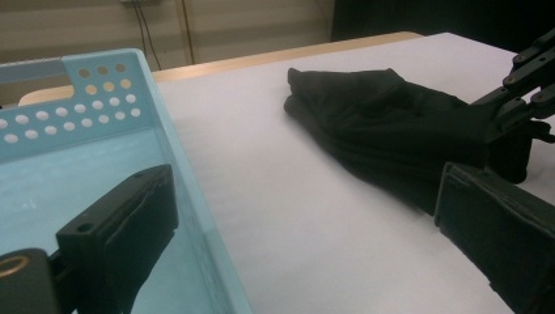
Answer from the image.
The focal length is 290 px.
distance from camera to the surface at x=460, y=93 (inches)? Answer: 15.6 in
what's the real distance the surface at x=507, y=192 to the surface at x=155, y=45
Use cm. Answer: 151.0 cm
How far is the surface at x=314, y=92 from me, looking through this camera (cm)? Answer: 32.6 cm
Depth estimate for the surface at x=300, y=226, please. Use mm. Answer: 215 mm
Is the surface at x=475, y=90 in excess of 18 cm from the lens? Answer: yep
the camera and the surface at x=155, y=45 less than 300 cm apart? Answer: yep
